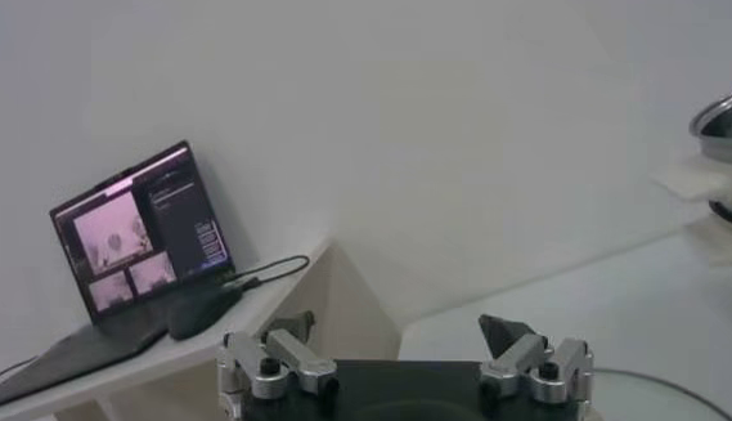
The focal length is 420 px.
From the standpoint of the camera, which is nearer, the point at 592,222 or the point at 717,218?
the point at 717,218

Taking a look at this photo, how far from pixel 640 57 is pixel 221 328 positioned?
0.668 m

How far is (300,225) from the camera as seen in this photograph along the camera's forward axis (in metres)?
0.779

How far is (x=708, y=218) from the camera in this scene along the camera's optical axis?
380mm

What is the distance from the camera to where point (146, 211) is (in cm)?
80.5

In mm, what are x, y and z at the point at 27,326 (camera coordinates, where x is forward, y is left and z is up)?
(989, 778, -266)

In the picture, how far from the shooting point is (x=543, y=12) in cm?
60.4

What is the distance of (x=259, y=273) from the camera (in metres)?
0.688

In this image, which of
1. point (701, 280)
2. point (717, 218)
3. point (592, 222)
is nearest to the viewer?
point (717, 218)

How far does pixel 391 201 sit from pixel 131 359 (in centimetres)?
43.7

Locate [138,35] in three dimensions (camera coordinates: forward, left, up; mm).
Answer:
(760, 402, 308)

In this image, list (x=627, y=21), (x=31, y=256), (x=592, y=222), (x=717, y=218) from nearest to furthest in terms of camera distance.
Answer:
(x=717, y=218) < (x=627, y=21) < (x=592, y=222) < (x=31, y=256)

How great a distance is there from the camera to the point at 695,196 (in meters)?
0.316

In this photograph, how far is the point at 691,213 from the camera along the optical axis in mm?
618

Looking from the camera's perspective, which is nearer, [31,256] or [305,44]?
[305,44]

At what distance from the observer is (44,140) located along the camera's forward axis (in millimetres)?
857

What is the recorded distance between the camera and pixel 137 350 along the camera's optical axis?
0.529m

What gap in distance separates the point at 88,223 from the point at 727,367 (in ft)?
3.303

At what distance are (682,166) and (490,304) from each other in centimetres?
39.5

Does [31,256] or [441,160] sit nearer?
[441,160]

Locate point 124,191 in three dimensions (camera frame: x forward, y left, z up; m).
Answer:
(0.811, 0.456, 0.036)

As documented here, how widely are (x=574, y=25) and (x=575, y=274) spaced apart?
1.231 ft

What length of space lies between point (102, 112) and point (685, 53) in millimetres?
975
